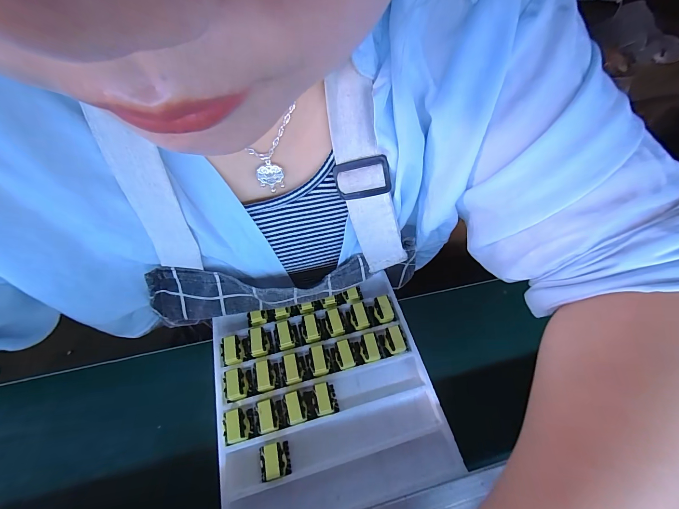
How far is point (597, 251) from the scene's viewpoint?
0.163m

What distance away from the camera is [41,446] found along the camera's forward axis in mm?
248

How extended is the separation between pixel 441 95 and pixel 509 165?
5.5cm

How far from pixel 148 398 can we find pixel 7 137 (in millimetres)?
223

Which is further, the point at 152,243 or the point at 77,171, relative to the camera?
the point at 152,243

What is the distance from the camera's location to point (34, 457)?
9.59 inches

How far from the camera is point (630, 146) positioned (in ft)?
0.507

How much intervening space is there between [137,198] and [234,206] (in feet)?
0.190

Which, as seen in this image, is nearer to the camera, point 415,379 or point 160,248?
point 160,248

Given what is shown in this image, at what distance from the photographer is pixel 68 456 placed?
243 millimetres

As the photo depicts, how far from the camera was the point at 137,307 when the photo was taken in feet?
0.822

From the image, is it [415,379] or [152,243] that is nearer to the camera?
[152,243]

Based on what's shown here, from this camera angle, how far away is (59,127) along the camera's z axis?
0.504 feet

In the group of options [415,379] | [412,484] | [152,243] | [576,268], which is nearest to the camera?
[576,268]

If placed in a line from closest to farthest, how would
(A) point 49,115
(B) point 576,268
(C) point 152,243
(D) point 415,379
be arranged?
(A) point 49,115 → (B) point 576,268 → (C) point 152,243 → (D) point 415,379

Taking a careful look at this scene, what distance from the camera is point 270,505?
223mm

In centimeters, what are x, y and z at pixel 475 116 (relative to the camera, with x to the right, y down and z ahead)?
(7.4, -7.5, 16.2)

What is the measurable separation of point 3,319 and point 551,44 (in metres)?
0.374

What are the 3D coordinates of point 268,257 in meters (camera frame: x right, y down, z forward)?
(-0.057, 0.003, 0.238)

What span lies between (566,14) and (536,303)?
0.540 ft

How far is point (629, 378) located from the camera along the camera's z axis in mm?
138

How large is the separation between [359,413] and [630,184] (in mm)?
245

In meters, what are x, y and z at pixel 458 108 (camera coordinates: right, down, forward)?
(0.066, -0.081, 0.164)
